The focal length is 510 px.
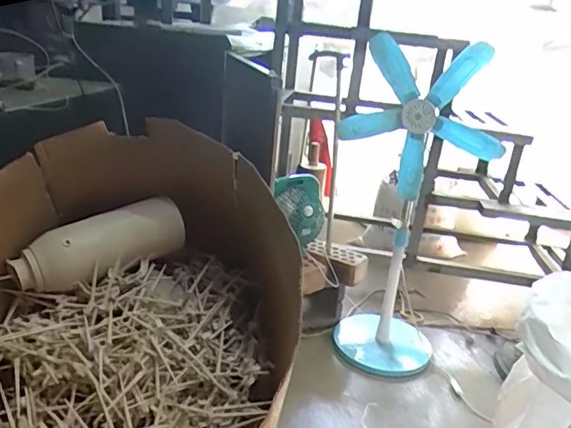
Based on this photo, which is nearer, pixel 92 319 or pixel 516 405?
pixel 516 405

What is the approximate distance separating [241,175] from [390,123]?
616 millimetres

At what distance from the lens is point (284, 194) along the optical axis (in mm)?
1740

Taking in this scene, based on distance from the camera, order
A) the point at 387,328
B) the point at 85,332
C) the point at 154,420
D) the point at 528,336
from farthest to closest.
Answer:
the point at 387,328
the point at 85,332
the point at 154,420
the point at 528,336

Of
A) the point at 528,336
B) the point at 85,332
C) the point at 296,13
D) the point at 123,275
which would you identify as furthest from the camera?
the point at 296,13

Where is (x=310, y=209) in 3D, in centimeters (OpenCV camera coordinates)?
(8.7, -1.7, 175.0)

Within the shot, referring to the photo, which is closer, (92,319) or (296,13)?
(92,319)

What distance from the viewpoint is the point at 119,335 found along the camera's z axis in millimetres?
988

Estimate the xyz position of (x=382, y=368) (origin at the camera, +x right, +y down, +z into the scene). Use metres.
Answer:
(0.327, 0.519, 1.708)

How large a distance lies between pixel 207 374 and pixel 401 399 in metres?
0.912

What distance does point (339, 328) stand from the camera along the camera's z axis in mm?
1893

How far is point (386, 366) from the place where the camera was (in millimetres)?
1709

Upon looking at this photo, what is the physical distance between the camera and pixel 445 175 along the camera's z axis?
2.381m

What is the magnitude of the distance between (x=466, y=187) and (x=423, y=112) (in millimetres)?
1144

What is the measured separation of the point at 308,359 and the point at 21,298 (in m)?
1.082

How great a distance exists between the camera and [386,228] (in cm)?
258.1

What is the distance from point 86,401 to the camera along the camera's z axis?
92.6cm

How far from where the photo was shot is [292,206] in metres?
1.765

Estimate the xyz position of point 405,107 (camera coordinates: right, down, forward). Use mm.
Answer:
(348, -308, 1476)

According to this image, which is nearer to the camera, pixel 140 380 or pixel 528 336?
pixel 528 336

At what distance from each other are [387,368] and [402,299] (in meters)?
0.374

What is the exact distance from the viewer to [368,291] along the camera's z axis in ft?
6.982

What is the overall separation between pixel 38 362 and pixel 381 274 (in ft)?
4.485
